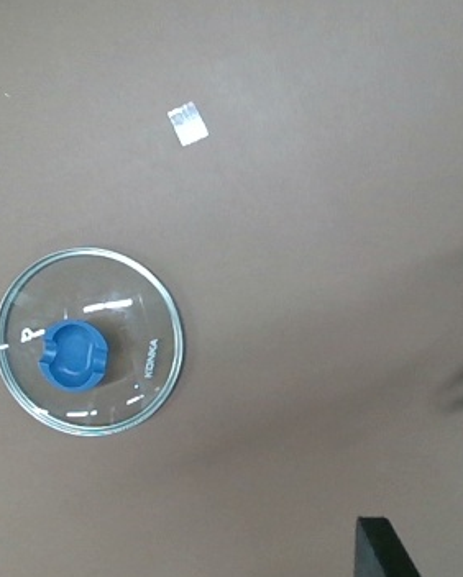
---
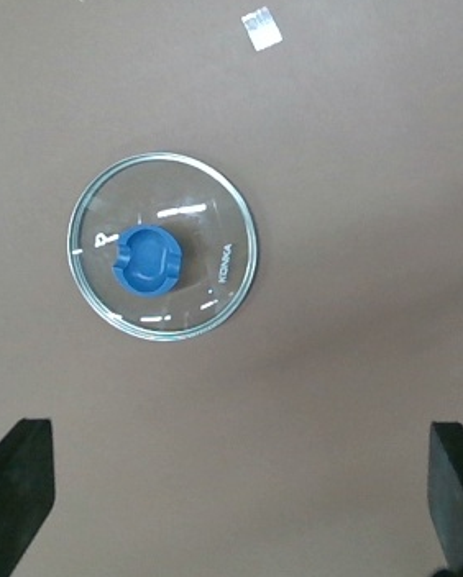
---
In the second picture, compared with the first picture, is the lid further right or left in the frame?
Right
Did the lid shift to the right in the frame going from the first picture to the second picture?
Yes
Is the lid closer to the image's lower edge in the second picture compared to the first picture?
No
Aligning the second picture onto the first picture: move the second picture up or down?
Down
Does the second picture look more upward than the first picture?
No
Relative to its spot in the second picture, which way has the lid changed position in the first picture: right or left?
Left
